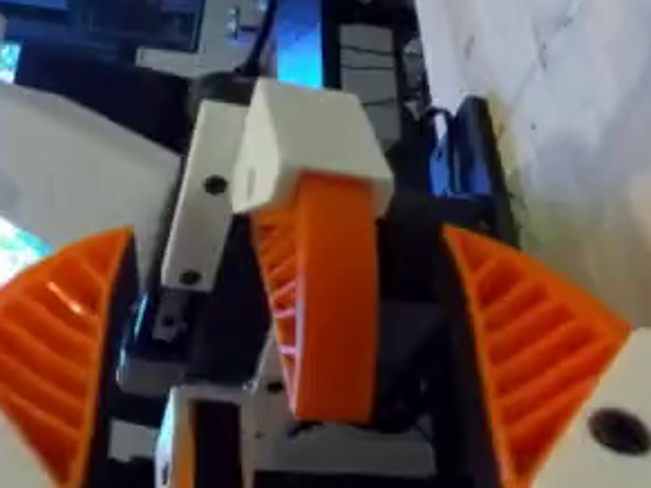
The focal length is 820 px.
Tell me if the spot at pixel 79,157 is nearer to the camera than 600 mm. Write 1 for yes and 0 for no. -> 1
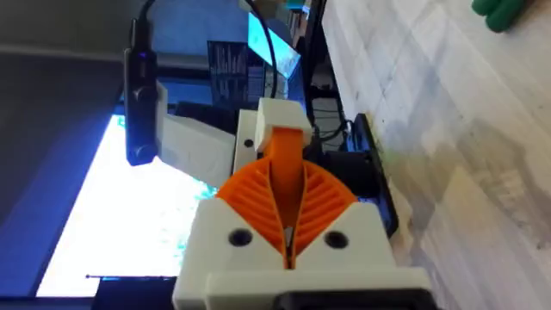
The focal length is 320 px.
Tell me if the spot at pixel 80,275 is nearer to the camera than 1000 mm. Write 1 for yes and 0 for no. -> 0
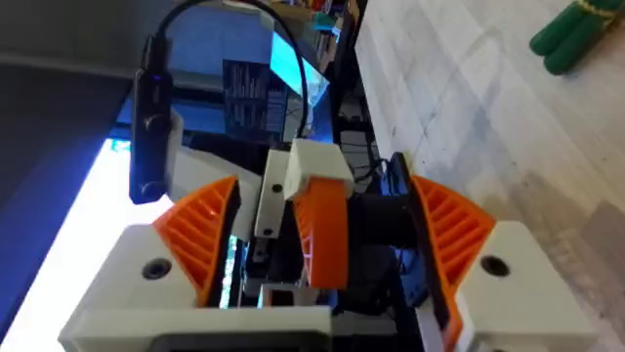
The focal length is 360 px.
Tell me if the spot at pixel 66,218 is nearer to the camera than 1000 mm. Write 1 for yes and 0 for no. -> 0
